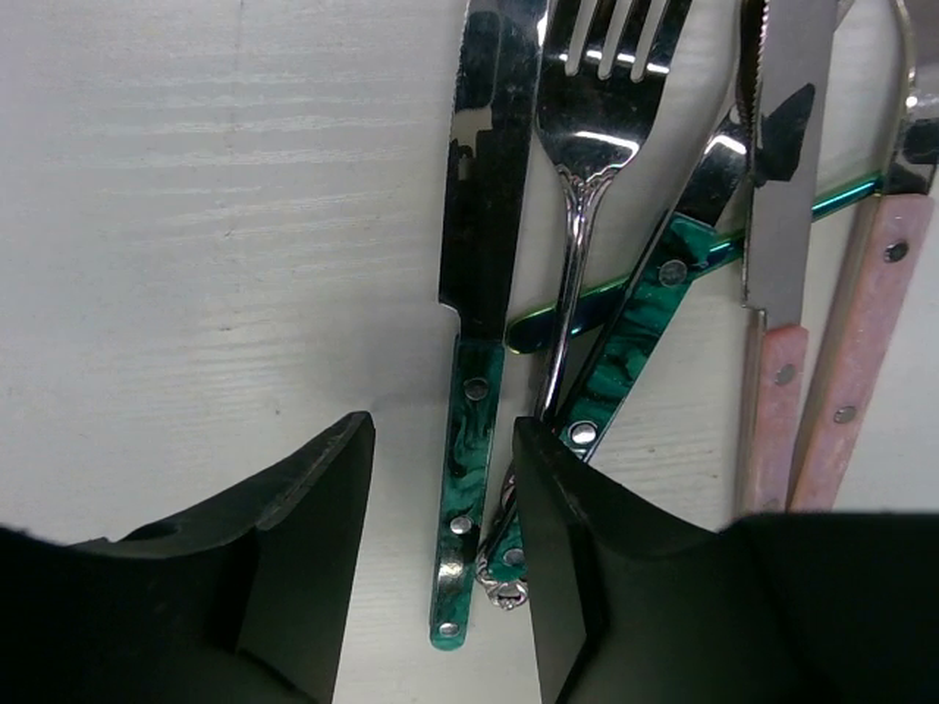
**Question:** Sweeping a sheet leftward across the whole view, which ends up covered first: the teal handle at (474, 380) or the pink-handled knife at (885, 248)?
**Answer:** the pink-handled knife

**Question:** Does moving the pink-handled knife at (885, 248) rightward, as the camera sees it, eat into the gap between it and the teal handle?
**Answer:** no

